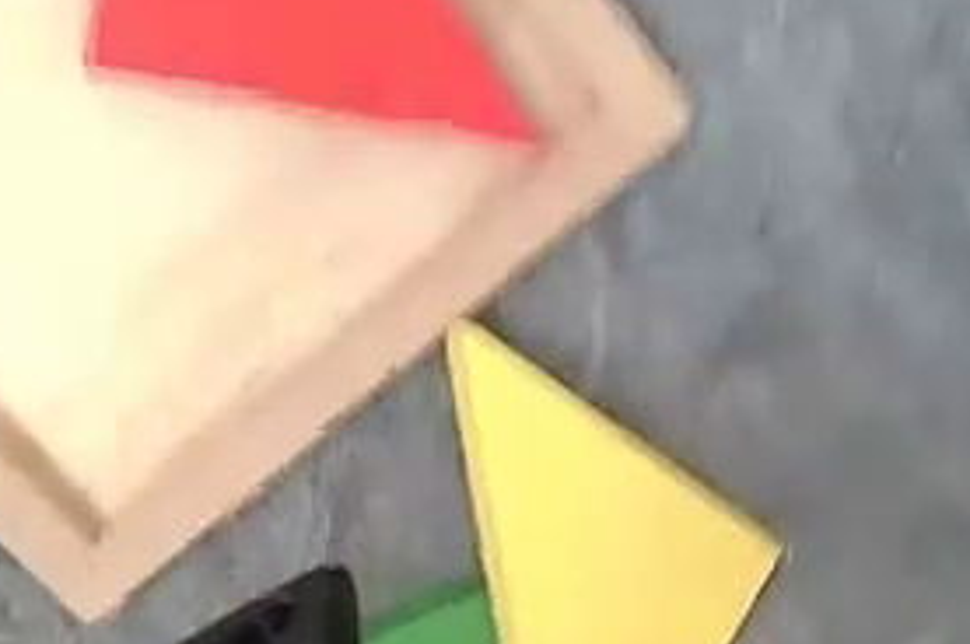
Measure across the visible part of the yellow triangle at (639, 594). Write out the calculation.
Physical size: about 4.5 cm
Edges: (500, 620), (769, 571)
Size in pixels = sqrt((769 - 500)^2 + (620 - 571)^2) = 273 px
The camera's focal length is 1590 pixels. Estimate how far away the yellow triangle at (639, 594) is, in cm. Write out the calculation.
Depth = focal length * physical size / size in pixels = 1590 * 4.5 / 273 = 26.2 cm
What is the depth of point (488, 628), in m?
0.258
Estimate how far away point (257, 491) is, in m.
0.249
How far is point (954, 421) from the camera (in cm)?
27.2
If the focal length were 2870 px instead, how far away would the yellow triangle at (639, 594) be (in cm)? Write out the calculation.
Depth = focal length * physical size / size in pixels = 2870 * 4.5 / 273 = 47.3 cm
